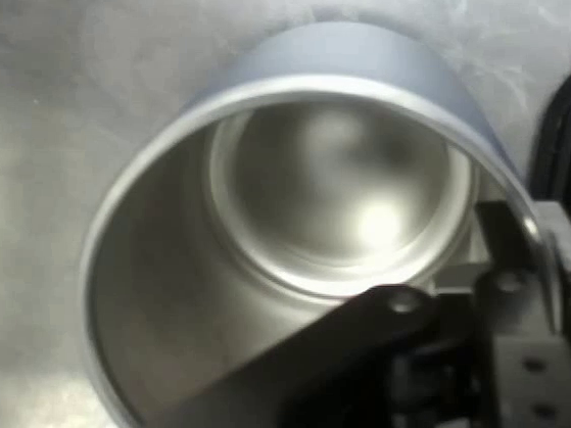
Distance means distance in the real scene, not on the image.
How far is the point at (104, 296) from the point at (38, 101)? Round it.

~4 inches

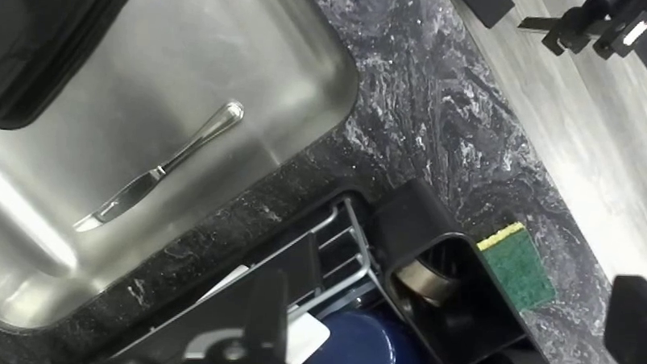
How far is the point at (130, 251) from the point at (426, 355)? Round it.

~14 inches

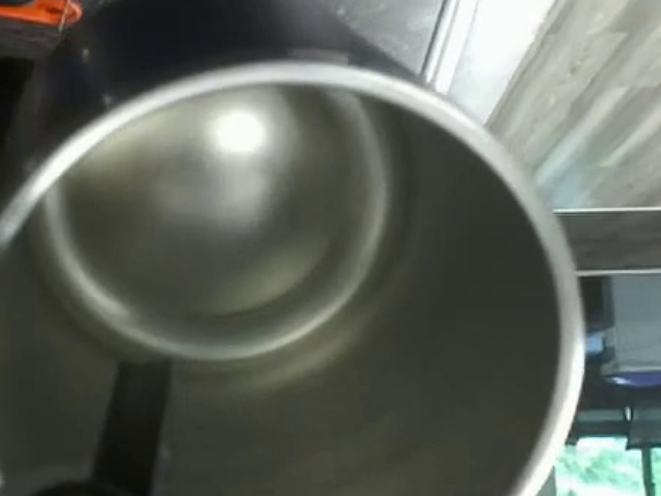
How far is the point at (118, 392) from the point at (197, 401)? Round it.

~4 inches

